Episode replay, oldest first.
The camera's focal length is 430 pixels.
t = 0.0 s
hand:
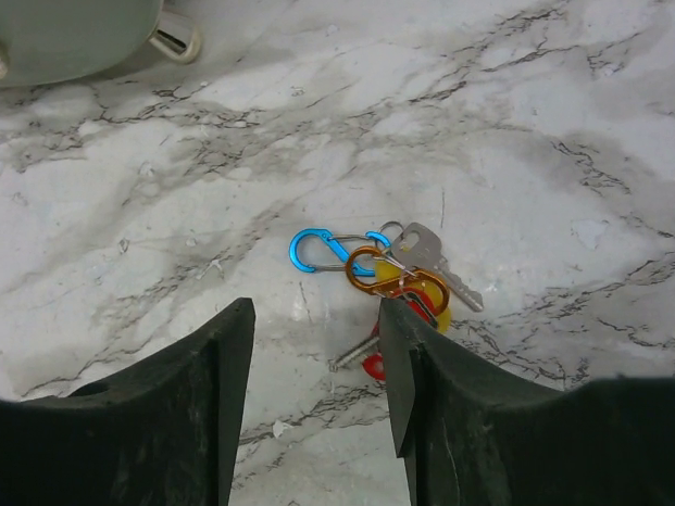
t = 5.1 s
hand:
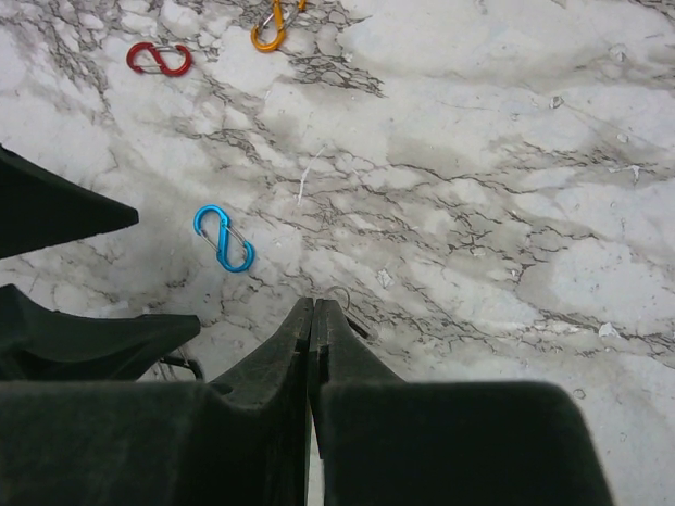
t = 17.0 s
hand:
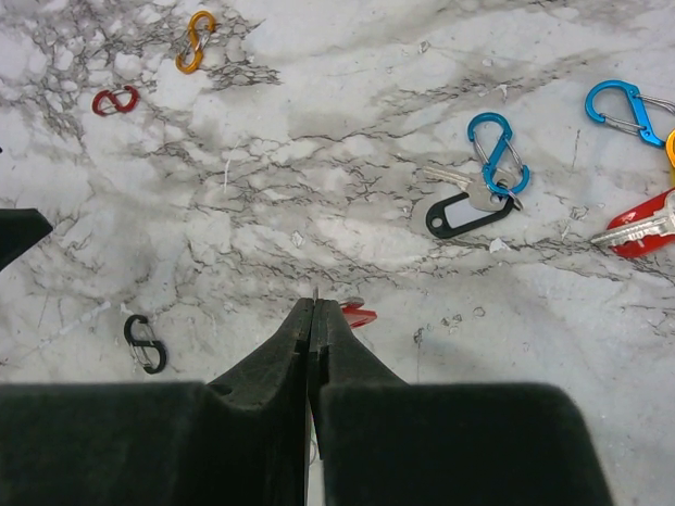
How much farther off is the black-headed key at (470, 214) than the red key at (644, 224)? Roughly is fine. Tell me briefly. My estimate is 0.04 meters.
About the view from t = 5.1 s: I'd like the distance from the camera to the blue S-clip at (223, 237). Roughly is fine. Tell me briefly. I'd say 0.27 meters.
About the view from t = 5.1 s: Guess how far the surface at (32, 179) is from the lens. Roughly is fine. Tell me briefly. I'd estimate 0.20 meters.
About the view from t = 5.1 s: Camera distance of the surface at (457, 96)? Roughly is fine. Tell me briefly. About 0.26 meters from the camera.
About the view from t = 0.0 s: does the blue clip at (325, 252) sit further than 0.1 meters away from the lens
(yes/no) Yes
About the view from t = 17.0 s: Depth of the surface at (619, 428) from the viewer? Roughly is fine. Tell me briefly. Depth: 0.20 meters.
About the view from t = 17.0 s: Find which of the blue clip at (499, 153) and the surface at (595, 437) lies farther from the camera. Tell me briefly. I'd go with the blue clip at (499, 153).
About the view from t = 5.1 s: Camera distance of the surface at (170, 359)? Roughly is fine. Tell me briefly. Close to 0.27 meters.
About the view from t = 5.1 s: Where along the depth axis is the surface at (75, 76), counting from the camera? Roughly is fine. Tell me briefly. Roughly 0.32 meters.
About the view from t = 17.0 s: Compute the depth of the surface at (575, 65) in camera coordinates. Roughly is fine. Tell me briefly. Close to 0.23 meters.
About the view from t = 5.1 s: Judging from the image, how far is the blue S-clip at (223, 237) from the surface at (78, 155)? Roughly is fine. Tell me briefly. They're about 0.14 meters apart.
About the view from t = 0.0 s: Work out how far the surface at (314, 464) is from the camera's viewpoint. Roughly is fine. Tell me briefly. Looks like 0.21 meters.
